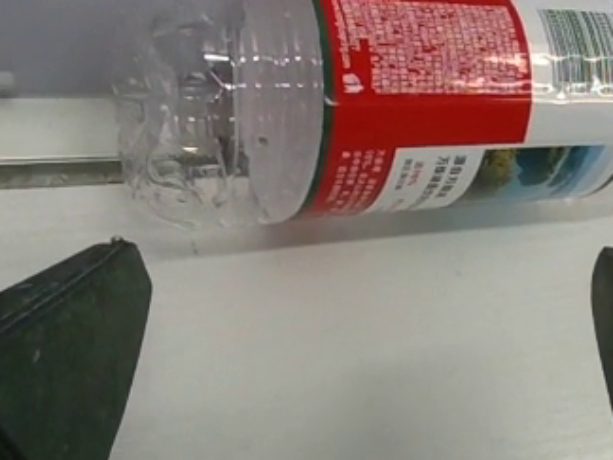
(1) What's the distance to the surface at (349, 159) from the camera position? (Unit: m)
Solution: 0.181 meters
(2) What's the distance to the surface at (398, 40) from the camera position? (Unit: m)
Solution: 0.180 meters
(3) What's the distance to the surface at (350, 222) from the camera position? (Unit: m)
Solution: 0.231 meters
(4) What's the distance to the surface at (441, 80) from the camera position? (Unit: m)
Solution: 0.183 meters
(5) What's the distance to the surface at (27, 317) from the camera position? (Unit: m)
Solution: 0.109 meters
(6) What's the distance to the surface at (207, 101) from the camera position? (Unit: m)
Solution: 0.173 meters
